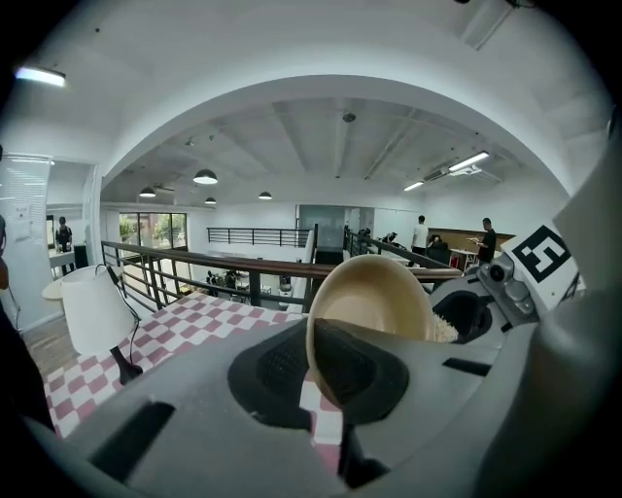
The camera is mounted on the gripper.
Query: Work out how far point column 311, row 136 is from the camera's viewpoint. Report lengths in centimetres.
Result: Approximately 324.7cm.
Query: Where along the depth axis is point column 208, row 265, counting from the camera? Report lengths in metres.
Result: Around 0.878m.
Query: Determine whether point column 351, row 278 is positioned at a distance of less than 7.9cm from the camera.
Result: No
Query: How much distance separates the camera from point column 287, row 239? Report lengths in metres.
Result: The depth is 6.426m.
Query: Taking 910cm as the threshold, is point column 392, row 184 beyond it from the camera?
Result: No
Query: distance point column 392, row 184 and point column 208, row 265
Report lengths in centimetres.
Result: Just about 698.9cm.
